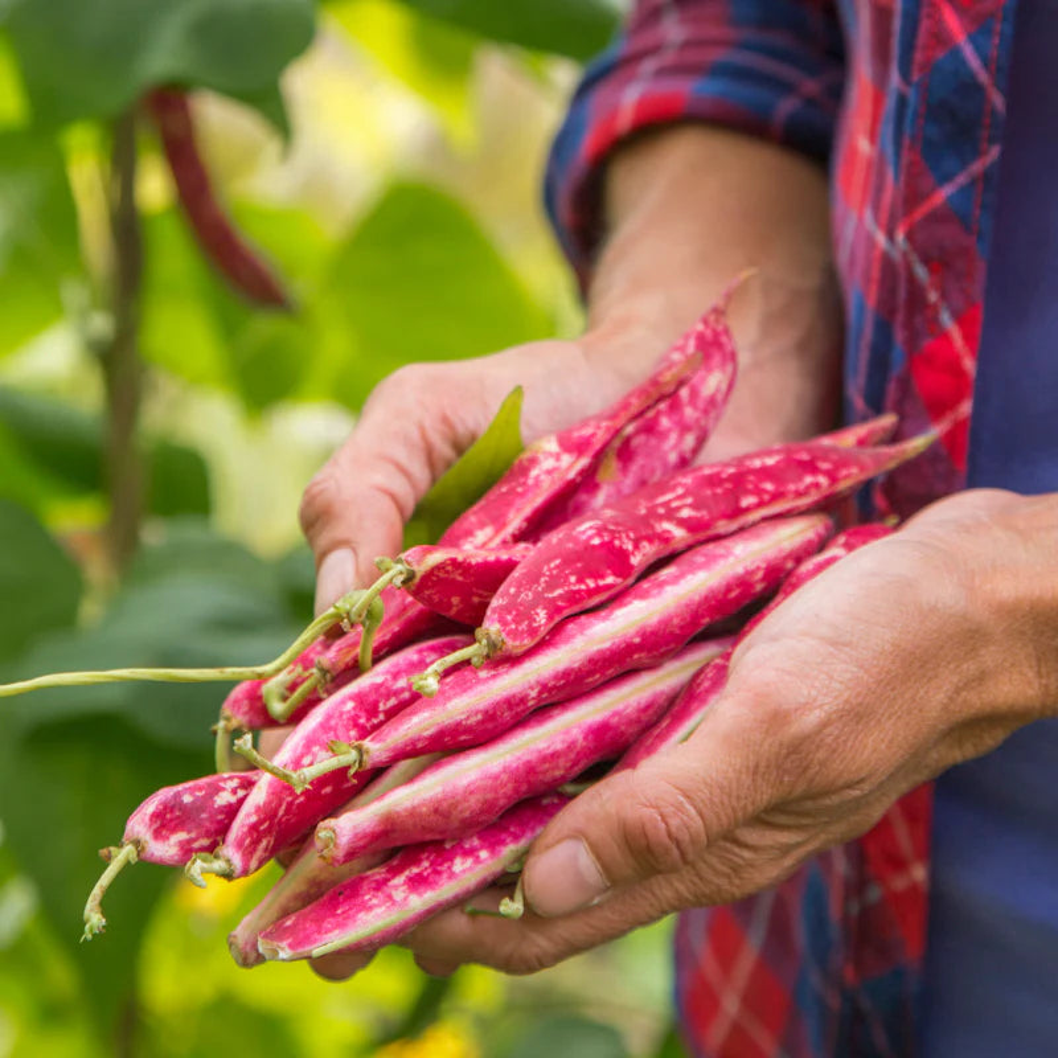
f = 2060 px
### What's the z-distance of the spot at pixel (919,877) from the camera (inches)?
Roughly 23.3 in.

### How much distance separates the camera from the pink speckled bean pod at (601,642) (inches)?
Its depth is about 19.3 in.

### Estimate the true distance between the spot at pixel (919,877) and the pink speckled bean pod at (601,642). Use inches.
About 6.1 in apart.

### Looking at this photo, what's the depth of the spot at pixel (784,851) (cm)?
It's 51.5 cm away.

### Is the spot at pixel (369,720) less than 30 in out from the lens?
Yes

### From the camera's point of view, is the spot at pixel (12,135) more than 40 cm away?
Yes

